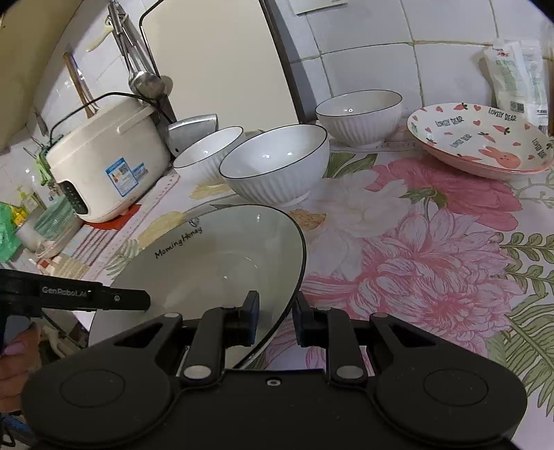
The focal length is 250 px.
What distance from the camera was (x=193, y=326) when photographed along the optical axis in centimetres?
8.8

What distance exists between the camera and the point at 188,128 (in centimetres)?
49.2

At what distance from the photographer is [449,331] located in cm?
12.5

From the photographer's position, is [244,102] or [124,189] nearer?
[244,102]

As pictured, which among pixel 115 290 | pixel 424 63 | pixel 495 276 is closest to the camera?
pixel 495 276

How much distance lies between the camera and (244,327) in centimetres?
9.2

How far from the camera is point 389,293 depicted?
162 millimetres

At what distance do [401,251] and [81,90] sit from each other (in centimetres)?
93.9

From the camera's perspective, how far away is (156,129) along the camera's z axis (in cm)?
51.2

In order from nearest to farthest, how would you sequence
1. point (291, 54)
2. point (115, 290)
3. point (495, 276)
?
point (495, 276), point (115, 290), point (291, 54)

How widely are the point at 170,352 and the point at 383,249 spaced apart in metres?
0.17

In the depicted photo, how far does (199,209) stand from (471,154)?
37.4 cm

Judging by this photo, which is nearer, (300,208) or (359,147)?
(300,208)

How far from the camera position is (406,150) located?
28.9cm

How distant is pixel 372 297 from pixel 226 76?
430 mm

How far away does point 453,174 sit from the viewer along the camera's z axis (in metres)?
0.22

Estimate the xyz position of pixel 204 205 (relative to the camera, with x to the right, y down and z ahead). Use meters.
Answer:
(-0.104, -0.055, 0.370)

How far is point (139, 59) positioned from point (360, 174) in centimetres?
53.9

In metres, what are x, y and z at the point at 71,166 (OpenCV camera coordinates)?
(-0.398, -0.148, 0.374)

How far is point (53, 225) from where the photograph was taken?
1.721 feet

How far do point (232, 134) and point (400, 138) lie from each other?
0.873 feet

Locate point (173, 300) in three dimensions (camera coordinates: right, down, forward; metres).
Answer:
(-0.090, 0.052, 0.213)

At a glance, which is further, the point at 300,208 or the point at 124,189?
the point at 124,189
